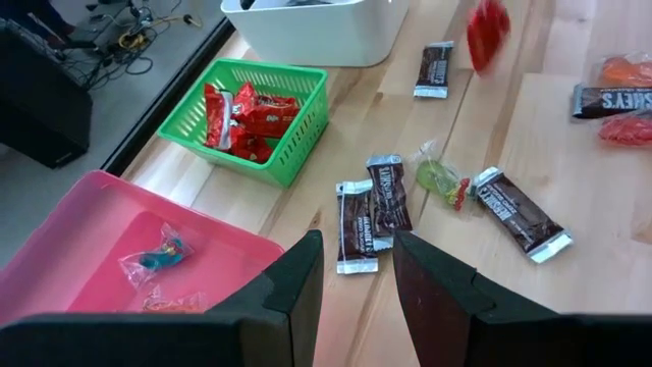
If this photo were flipped vertically, which side would the pink bin at pixel x=62, y=276 be on, right or left?

Left.

Would the pink bin at pixel x=62, y=276 mostly fit inside a crop of the image's left half?

Yes.

